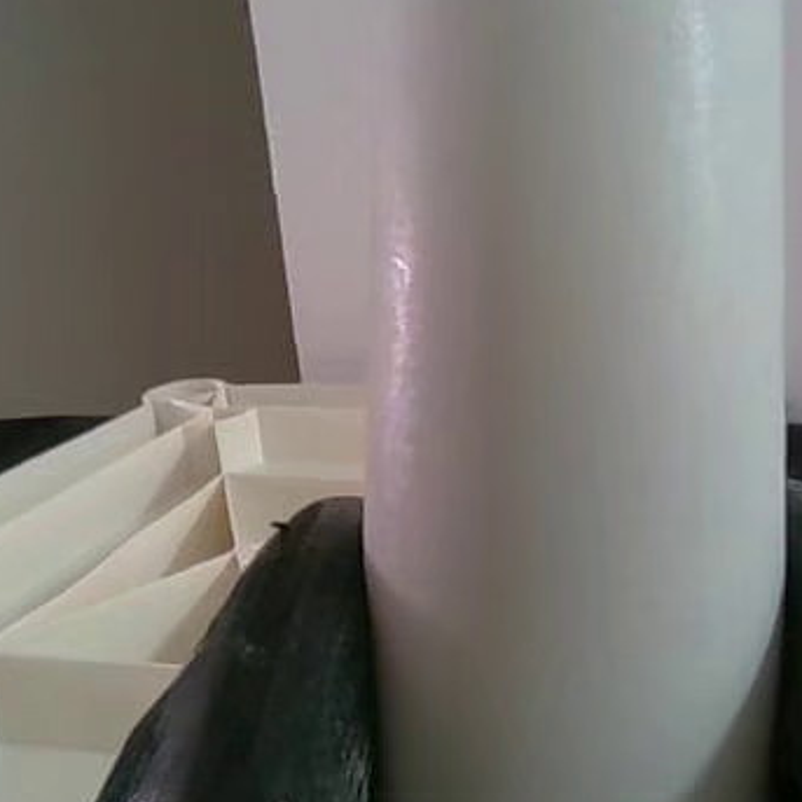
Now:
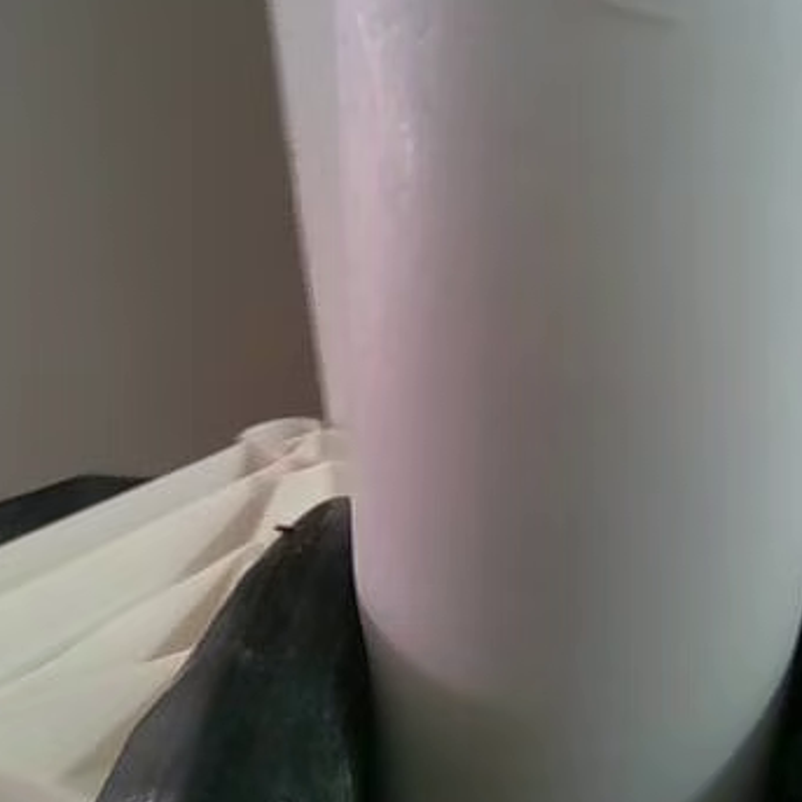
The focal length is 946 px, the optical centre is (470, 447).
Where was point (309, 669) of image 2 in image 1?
on the gripper
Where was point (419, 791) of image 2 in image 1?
on the gripper
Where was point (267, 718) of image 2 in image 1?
on the gripper
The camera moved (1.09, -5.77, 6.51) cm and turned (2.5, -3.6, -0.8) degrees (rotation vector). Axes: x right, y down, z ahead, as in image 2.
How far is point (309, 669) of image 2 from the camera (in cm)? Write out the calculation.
In image 1: it moves with the camera, so can't triangulate
Depth by eye ≈ 6.2 cm
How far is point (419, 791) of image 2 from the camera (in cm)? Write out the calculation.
In image 1: it moves with the camera, so can't triangulate
Depth by eye ≈ 6.8 cm
